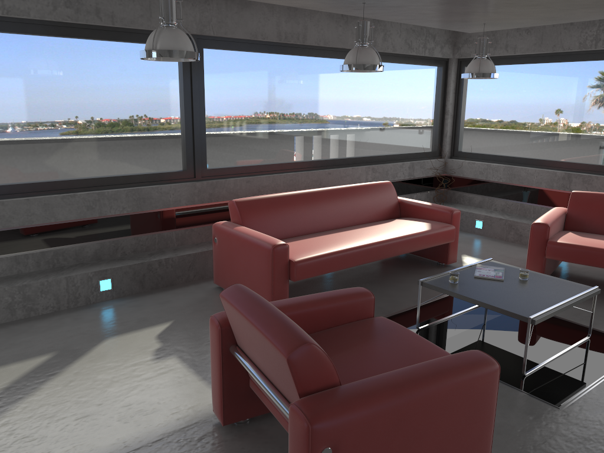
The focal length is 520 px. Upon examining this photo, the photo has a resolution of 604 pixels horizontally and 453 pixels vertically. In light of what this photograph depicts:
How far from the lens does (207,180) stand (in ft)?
18.6

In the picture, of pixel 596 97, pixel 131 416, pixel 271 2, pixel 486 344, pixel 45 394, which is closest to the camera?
pixel 131 416

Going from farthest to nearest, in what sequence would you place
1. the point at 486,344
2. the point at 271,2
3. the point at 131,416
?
the point at 271,2
the point at 486,344
the point at 131,416

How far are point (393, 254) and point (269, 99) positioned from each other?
236 cm

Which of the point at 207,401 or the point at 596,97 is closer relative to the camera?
the point at 207,401

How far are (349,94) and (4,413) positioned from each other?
5.27 m

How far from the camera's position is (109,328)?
14.0 ft

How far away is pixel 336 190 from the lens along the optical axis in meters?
5.80

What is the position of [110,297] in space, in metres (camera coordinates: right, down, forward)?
(-1.79, 0.66, 4.87)

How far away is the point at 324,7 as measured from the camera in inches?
186

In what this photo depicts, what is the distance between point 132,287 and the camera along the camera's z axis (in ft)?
16.4

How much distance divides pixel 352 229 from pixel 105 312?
2.56 meters

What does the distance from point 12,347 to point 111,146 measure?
2062mm

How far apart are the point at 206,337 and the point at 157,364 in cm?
52

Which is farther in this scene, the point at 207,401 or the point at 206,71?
the point at 206,71

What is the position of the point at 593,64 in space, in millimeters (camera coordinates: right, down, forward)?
(3597, -2001, 6465)

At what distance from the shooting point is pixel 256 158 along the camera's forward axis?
6136 mm

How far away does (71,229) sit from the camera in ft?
15.9

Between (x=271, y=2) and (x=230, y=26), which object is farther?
(x=230, y=26)

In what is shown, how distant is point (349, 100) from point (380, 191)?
4.77 feet

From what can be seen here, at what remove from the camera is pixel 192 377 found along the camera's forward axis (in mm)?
3529

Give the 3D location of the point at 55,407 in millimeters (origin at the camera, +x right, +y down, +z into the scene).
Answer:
(-1488, 1096, 3161)

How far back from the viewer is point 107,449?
280 cm
